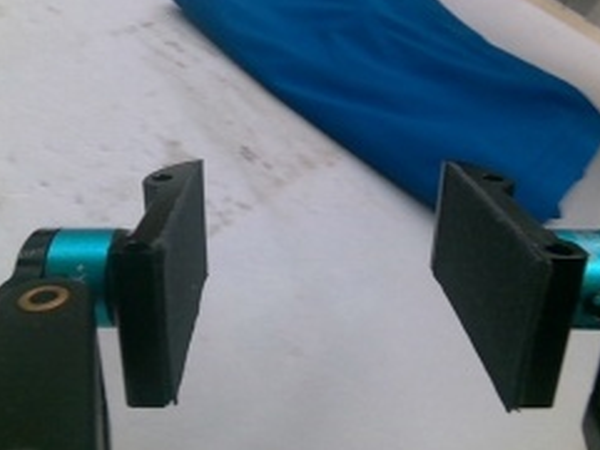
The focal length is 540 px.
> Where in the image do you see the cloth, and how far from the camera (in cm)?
column 407, row 60, 32.9 cm
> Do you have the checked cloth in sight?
no
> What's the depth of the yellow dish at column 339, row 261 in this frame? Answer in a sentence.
The camera can't see the yellow dish from here.
